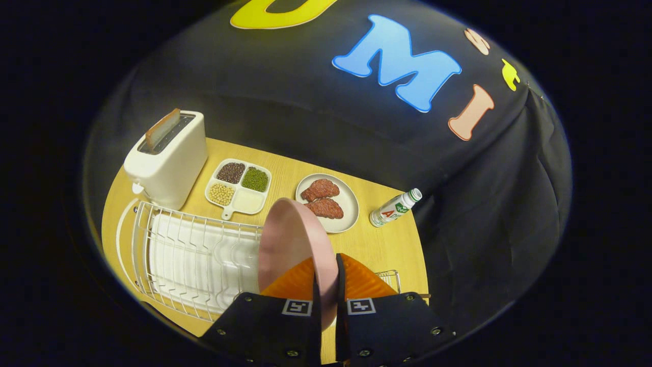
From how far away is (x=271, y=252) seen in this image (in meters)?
0.237

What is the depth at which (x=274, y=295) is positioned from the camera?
7.4 centimetres

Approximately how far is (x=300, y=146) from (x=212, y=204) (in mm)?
365

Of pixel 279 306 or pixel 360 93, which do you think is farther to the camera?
pixel 360 93

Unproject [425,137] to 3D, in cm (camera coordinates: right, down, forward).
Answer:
(35.7, -23.1, 53.5)

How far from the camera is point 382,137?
544mm

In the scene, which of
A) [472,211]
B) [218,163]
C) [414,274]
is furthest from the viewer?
[472,211]

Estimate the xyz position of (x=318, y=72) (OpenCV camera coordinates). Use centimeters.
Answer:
(-3.5, -36.7, 34.2)

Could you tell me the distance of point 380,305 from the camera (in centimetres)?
6.0

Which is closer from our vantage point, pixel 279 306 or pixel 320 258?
pixel 279 306

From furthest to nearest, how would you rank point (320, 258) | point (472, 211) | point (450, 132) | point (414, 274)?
point (472, 211) > point (450, 132) > point (414, 274) > point (320, 258)

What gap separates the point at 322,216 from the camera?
45.1 centimetres

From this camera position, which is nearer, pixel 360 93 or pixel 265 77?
pixel 265 77

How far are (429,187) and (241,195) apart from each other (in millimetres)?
875

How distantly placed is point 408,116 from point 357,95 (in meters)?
0.193

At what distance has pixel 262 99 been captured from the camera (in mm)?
392

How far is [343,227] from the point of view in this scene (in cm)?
46.0

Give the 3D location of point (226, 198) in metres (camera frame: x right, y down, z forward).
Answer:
(-0.251, 0.022, 0.346)

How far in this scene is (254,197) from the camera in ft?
1.269

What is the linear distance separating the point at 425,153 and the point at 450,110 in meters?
0.244

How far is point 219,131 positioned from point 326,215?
19.34 inches

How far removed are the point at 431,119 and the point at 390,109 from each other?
0.547 feet

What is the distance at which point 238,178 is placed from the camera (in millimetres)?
394
